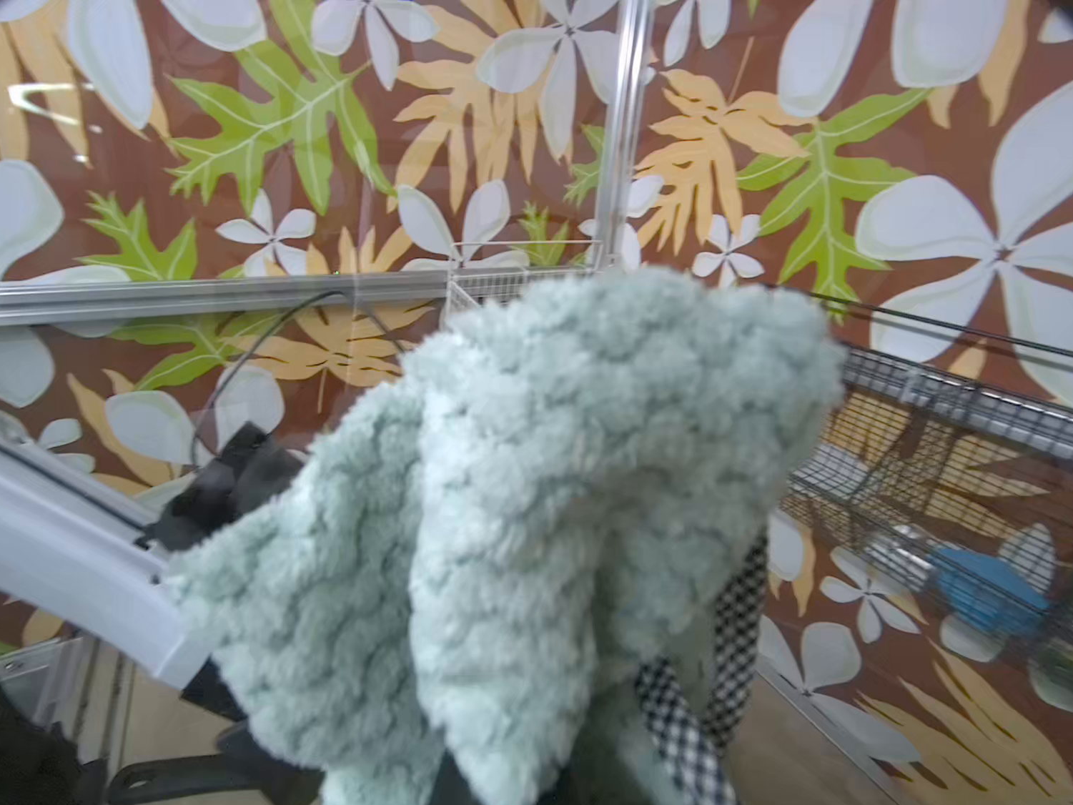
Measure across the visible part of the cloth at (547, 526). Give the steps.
Physical span ≈ 10.0 cm
Edges: (284, 757), (807, 300)
Apparent span = √((807 − 284)² + (757 − 300)²) = 695 px
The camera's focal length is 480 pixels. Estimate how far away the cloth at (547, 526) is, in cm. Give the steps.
Depth = focal length × physical span ÷ apparent span = 480 × 10.0 ÷ 695 = 6.9 cm
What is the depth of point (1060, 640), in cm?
31.6
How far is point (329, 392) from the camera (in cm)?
66.7
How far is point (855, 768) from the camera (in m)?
0.528
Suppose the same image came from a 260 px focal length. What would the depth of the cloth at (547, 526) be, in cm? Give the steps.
Depth = focal length × physical span ÷ apparent span = 260 × 10.0 ÷ 695 = 3.7 cm
